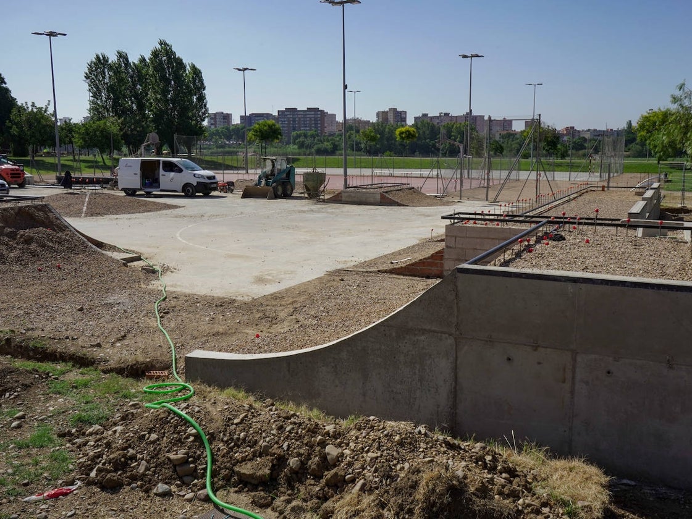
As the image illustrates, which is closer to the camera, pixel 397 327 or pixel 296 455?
pixel 296 455

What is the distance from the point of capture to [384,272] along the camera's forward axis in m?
13.6

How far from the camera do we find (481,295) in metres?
6.32

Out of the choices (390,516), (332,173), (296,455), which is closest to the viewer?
(390,516)

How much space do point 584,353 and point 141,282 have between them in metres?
9.48

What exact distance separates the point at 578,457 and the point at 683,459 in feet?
2.88

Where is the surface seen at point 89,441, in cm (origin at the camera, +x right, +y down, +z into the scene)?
(-235, 167, 579)

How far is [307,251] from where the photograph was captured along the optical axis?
16773mm

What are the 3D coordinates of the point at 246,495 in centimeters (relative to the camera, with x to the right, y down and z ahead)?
(-81, 193, 513)

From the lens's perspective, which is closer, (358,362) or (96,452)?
(96,452)

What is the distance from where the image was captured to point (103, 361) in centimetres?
825

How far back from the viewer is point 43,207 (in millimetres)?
15348

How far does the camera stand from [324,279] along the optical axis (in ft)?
42.2

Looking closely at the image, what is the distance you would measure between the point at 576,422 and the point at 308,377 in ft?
9.52

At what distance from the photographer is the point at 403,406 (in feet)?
22.1

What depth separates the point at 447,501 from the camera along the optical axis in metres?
4.36

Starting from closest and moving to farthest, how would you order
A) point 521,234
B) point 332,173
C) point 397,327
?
point 397,327 → point 521,234 → point 332,173

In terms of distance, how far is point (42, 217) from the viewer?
1501 centimetres

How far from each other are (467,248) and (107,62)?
73.8m

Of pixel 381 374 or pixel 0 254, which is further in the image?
pixel 0 254

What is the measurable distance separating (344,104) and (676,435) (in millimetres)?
30087

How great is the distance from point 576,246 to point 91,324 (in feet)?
24.4

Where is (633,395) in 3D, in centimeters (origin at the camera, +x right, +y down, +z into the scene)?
(262, 123, 571)
